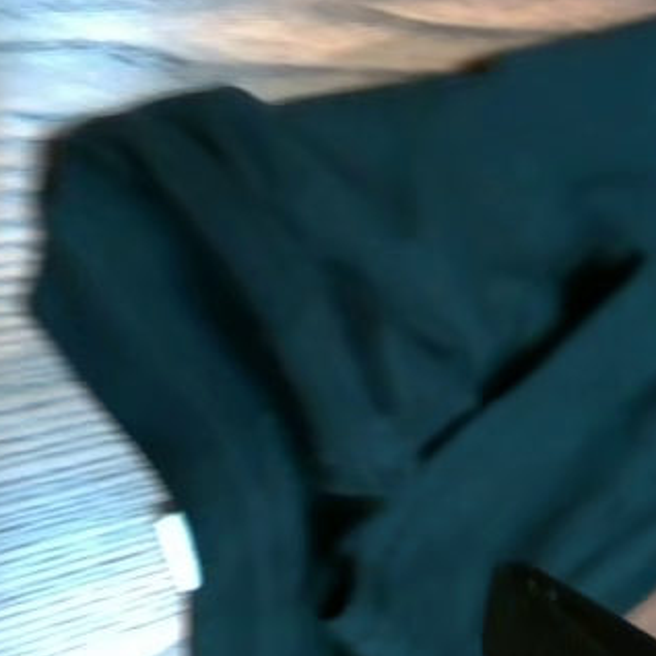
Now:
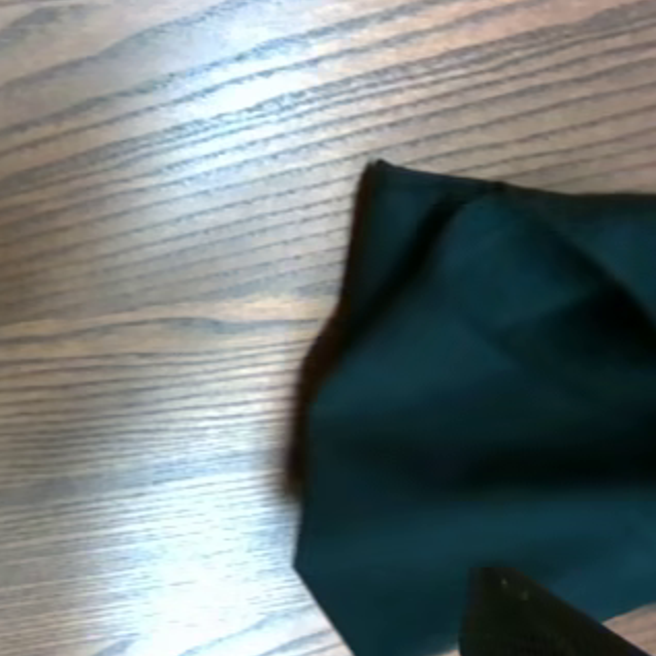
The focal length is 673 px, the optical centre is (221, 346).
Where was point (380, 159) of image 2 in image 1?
out of view
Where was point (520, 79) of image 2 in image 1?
out of view
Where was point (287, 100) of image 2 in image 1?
out of view
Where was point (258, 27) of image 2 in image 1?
out of view
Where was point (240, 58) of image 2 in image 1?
out of view
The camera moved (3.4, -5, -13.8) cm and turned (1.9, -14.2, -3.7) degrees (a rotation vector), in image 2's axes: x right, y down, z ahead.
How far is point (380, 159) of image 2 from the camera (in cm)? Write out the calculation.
Same point in image 1: out of view, so can't triangulate
Depth ≈ 28.0 cm
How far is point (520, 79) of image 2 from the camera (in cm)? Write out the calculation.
Same point in image 1: out of view, so can't triangulate
Depth ≈ 27.9 cm
